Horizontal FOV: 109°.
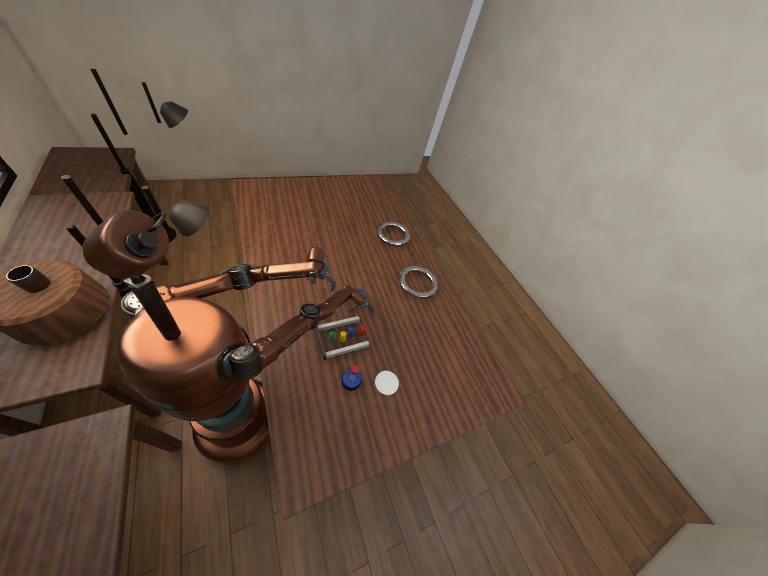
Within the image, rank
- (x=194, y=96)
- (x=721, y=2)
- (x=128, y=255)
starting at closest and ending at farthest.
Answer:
(x=128, y=255), (x=721, y=2), (x=194, y=96)

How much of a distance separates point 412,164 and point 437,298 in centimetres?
319.7

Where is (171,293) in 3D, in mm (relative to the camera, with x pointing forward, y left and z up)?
(1118, 866, -22)

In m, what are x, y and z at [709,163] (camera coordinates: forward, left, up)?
(1.884, -2.236, 0.855)

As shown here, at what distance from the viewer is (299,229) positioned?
7.273 feet

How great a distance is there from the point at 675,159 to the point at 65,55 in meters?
4.946

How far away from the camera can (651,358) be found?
2.380 m

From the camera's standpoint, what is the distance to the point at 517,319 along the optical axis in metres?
3.105

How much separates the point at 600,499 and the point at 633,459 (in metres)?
0.567

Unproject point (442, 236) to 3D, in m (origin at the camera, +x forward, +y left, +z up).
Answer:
(3.747, -0.799, 0.703)

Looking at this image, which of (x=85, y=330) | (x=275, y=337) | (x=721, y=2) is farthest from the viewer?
(x=721, y=2)

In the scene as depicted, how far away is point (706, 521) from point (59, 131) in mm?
6453

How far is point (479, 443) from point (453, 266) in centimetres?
194.9

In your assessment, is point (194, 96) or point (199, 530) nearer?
point (199, 530)

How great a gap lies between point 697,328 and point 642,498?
1.425 metres

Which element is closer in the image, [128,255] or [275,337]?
[128,255]

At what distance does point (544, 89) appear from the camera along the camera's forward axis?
278.3cm

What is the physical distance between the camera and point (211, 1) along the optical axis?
2.372 m

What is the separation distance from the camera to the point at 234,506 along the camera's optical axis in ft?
5.547

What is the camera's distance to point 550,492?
6.884 feet

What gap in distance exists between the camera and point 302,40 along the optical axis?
278.9 centimetres

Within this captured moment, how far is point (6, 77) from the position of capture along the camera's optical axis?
2017 millimetres

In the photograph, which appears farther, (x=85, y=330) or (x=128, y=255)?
(x=85, y=330)
